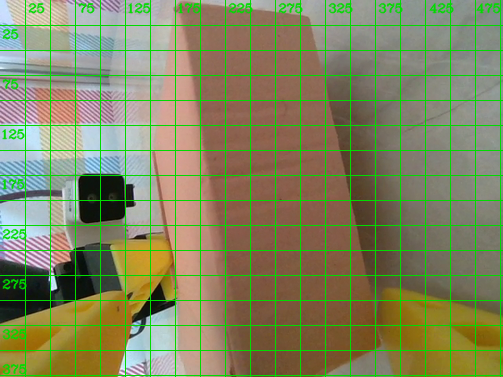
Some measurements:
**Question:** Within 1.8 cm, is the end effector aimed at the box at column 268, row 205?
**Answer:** No.

